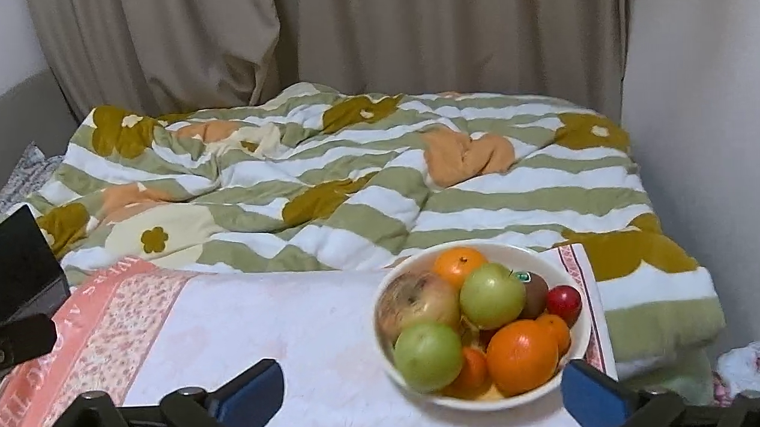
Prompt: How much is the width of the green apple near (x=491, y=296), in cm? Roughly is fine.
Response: Approx. 5 cm

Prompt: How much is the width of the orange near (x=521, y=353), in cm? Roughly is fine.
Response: Approx. 6 cm

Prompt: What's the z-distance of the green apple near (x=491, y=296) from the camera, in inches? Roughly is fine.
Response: Approx. 14 in

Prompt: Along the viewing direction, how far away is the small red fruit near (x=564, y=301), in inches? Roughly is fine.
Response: Approx. 15 in

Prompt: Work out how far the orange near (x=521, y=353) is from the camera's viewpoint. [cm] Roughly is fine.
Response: Approx. 34 cm

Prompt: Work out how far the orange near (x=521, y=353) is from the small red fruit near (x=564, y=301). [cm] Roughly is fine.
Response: Approx. 8 cm

